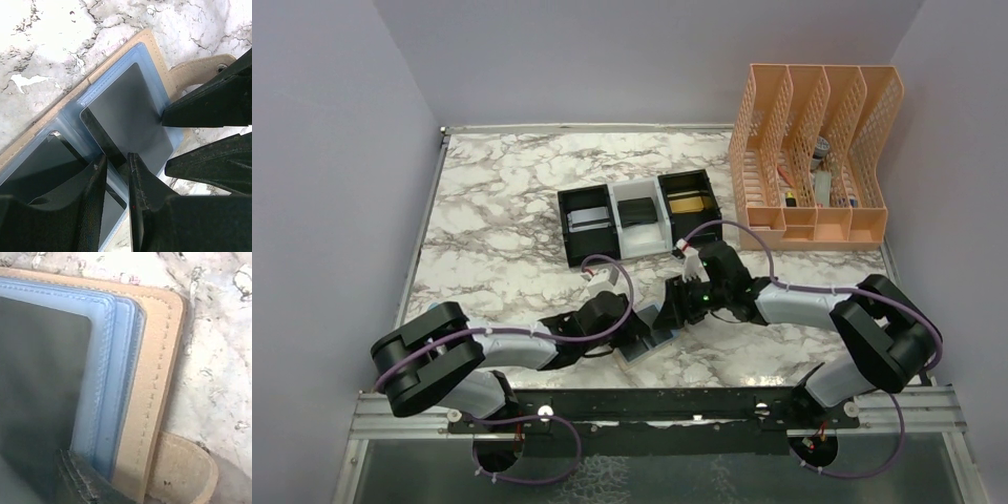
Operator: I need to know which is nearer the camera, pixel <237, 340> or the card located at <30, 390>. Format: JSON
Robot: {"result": "pixel <237, 340>"}
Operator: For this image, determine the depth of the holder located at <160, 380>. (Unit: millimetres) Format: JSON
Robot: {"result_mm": 136}
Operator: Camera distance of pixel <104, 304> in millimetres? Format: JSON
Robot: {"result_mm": 139}
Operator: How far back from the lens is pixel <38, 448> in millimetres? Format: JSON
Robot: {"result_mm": 155}
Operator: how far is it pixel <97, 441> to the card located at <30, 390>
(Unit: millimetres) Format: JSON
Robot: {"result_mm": 30}
